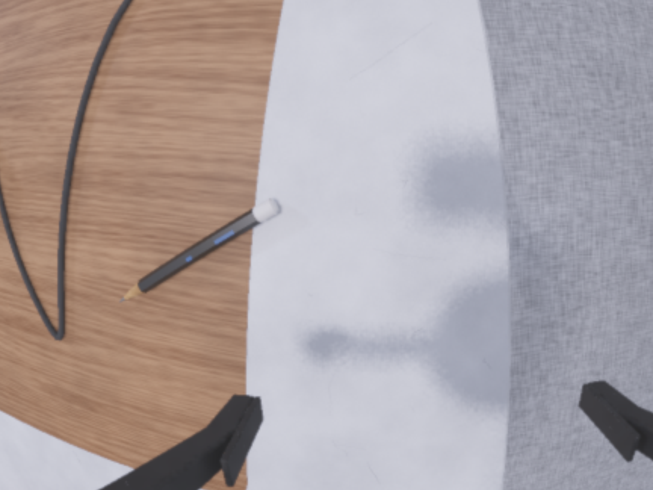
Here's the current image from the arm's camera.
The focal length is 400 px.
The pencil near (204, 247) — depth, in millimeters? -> 194 mm
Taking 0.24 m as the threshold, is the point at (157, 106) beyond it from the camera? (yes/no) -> No
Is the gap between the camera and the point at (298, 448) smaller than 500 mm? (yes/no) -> Yes
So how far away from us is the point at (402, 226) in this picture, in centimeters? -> 18.8 cm
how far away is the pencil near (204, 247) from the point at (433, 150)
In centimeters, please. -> 11.9 cm
